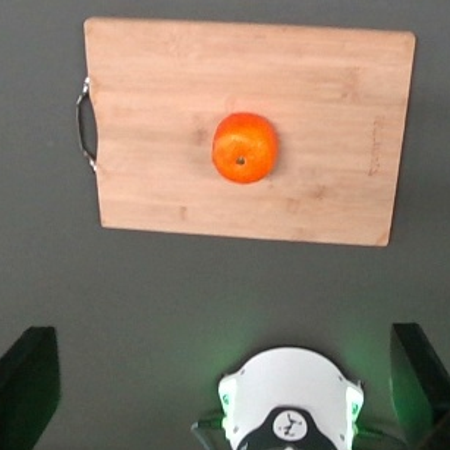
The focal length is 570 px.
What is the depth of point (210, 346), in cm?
72.3
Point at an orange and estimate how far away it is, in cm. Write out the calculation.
Pixel: (246, 139)
Opposite edges: (245, 113), (245, 182)
Size in the image = 182 - 113 = 69 px
Real size: about 6.9 cm
Depth = focal length * real size / size in the image = 570 * 6.9 / 69 = 57.0 cm
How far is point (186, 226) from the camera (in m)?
0.649
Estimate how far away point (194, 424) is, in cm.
77.2
